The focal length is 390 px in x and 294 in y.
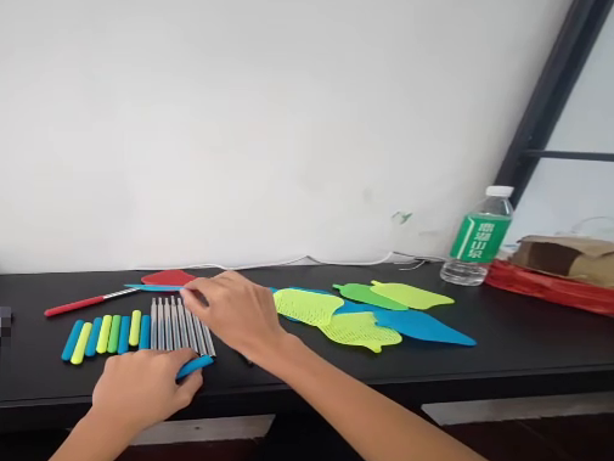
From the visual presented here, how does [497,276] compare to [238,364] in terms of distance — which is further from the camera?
[497,276]

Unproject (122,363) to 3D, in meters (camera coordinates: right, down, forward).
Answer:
(-0.177, 0.177, 0.345)

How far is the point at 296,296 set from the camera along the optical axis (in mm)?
656

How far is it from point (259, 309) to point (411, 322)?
290mm

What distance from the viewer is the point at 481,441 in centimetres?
144.9

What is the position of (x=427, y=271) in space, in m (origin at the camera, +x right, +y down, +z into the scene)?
(0.221, 0.112, 0.922)

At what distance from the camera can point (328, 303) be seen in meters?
0.643

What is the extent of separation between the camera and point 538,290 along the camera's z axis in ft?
2.687

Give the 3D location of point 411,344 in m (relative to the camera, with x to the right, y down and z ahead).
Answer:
(0.125, 0.199, 0.579)

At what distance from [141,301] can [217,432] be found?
2.619 ft

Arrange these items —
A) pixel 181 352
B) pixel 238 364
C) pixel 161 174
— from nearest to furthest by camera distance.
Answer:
pixel 181 352 → pixel 238 364 → pixel 161 174

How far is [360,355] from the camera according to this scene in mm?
542

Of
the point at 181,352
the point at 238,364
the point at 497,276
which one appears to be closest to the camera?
the point at 181,352

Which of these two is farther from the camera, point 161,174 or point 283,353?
point 161,174

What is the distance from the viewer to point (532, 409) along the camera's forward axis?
1.578m

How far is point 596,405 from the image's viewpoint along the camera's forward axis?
1.580 metres

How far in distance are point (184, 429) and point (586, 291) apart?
3.182ft

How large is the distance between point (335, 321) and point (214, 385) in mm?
221

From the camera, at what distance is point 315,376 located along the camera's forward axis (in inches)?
14.67

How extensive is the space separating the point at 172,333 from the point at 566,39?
862 millimetres

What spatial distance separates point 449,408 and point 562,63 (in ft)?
4.361

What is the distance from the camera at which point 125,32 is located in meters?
0.590

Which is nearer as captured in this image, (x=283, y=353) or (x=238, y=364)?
(x=283, y=353)
